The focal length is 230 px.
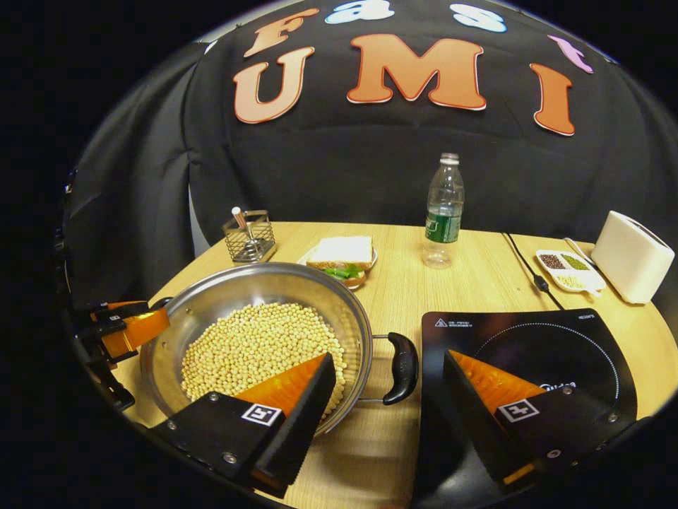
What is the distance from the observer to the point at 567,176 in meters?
0.365

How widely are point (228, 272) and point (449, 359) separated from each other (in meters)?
0.286

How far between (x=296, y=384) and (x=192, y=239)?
88.5cm

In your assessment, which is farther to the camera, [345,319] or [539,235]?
[539,235]

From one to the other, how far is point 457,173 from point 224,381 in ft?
1.509

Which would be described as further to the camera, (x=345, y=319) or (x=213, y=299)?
(x=213, y=299)

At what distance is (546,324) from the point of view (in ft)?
0.560

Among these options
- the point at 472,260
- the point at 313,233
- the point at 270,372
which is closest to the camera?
the point at 270,372

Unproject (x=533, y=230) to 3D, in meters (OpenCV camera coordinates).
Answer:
(0.600, -0.092, 0.511)

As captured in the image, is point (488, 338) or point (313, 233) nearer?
point (488, 338)

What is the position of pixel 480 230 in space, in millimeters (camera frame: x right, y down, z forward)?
(416, -87, 575)

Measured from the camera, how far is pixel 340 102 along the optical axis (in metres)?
0.474

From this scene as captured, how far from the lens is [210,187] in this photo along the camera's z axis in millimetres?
735

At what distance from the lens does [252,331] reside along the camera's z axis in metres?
0.261

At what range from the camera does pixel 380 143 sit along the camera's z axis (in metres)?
0.524

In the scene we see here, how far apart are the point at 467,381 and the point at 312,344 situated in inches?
7.11

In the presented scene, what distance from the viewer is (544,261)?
0.331 metres

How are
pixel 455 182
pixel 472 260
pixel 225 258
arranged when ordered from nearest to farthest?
1. pixel 455 182
2. pixel 472 260
3. pixel 225 258

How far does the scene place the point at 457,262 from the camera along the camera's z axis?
0.403 meters

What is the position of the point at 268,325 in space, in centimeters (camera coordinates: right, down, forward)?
(-9.4, 10.1, 26.9)

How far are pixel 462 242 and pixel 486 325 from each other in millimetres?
327

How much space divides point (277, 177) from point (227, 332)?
55.4cm

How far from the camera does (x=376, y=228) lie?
1.930ft
